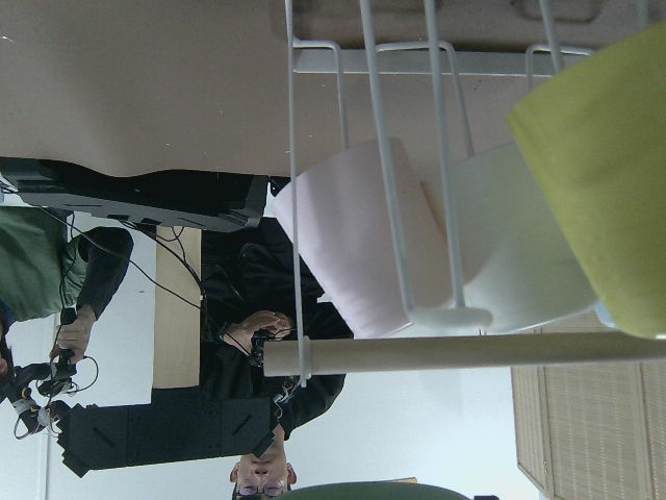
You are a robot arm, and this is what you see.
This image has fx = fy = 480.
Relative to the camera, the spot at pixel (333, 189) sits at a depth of 21.5 cm.
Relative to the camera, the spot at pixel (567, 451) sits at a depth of 175.7 cm.
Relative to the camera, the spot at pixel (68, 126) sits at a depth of 37.8 cm.
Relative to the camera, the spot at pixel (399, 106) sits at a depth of 35.9 cm.
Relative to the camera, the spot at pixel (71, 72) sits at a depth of 29.9 cm.
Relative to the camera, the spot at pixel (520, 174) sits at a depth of 21.8 cm.
